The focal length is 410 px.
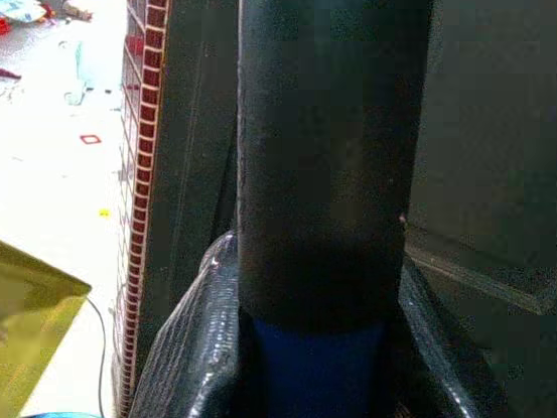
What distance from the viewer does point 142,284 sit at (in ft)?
1.77

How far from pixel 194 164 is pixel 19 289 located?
310mm

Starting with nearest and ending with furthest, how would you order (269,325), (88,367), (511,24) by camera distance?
1. (269,325)
2. (511,24)
3. (88,367)

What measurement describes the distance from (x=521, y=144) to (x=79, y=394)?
895mm

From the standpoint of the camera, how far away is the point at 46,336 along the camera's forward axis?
21.76 inches

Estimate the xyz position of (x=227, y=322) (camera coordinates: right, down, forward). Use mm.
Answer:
(-8, 17, 60)

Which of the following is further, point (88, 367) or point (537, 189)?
point (88, 367)

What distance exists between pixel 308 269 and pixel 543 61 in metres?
0.37

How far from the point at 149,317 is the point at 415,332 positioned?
23.08 inches

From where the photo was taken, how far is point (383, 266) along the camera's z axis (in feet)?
0.20

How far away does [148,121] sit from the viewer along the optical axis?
39.5 centimetres

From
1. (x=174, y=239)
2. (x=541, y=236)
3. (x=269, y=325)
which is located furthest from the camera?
(x=174, y=239)

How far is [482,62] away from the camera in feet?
1.14

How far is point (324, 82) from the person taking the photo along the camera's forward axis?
54 millimetres

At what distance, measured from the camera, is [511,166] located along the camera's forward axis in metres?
0.38

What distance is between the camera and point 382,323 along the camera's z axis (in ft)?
0.20

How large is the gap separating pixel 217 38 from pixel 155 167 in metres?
0.15

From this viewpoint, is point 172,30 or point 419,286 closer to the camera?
point 419,286

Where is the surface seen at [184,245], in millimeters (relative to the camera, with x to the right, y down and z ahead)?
(-119, 46, 515)

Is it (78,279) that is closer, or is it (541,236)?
(541,236)

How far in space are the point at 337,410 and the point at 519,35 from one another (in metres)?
0.37

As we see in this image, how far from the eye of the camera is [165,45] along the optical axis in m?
0.36

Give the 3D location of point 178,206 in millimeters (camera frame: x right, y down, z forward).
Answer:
(-117, -3, 477)
